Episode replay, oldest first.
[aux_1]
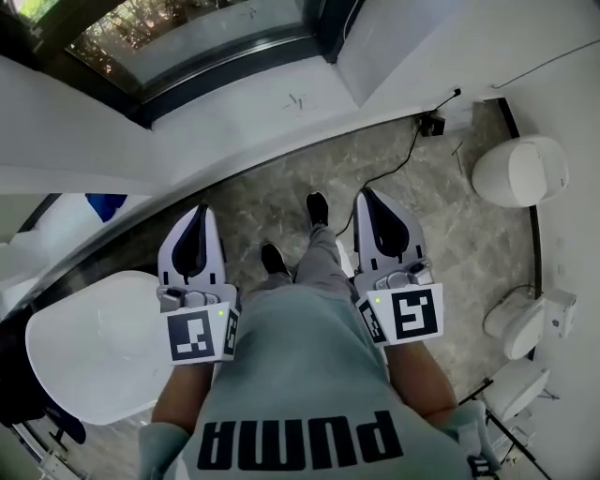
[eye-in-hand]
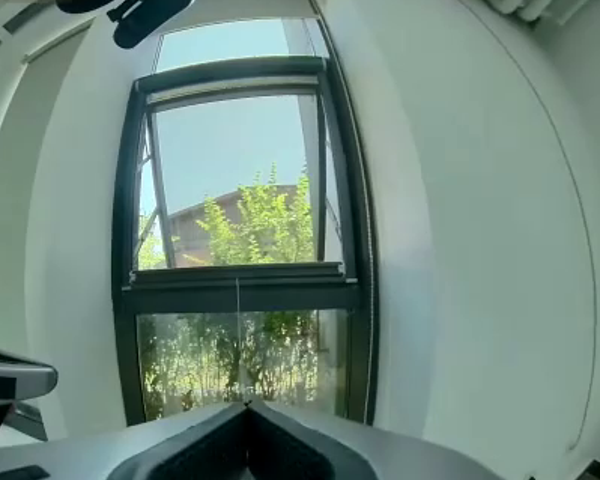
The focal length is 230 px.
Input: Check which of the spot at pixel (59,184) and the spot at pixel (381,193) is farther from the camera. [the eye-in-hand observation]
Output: the spot at pixel (381,193)
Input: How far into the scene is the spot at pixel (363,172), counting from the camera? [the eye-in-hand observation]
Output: 68.2 cm
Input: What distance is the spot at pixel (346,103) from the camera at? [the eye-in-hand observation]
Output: 73.8 cm
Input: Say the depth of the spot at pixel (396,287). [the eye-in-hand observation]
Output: 54.1 cm
